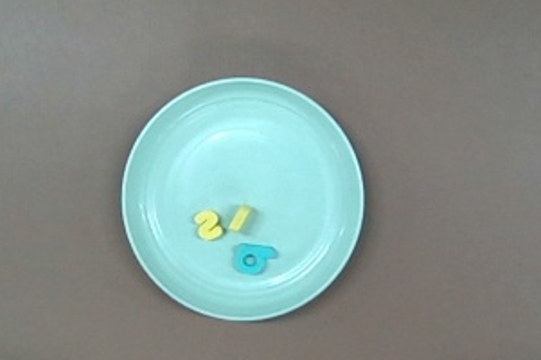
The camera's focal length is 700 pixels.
Input: will need to grip the blue plate, how wide is it
Output: Something like 199 mm.
Input: If I'm looking through this camera, how far away is the blue plate?
Output: It's about 587 mm away.
